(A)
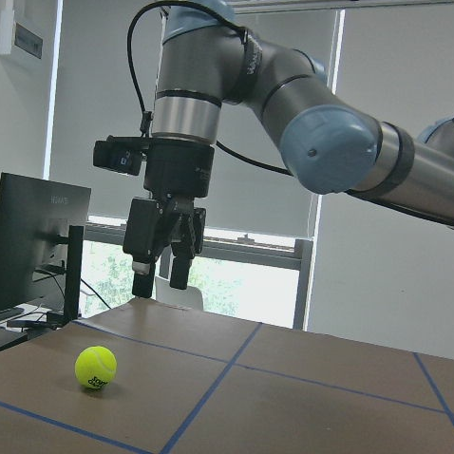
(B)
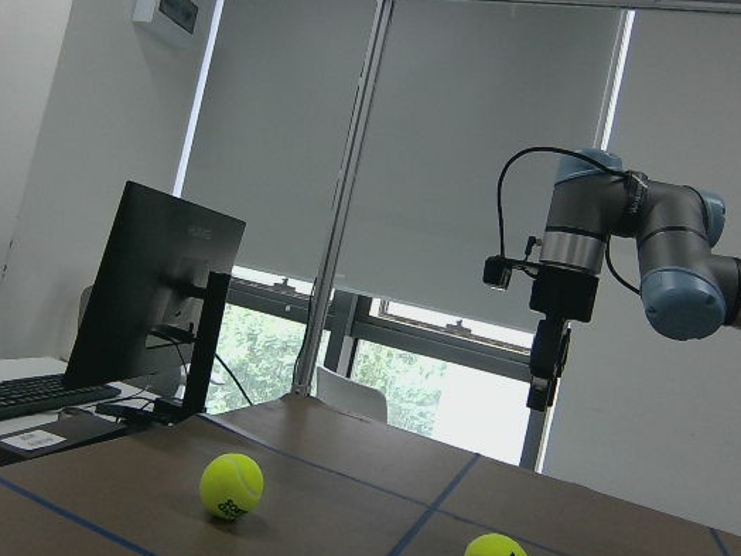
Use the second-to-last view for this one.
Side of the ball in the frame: left.
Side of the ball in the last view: left.
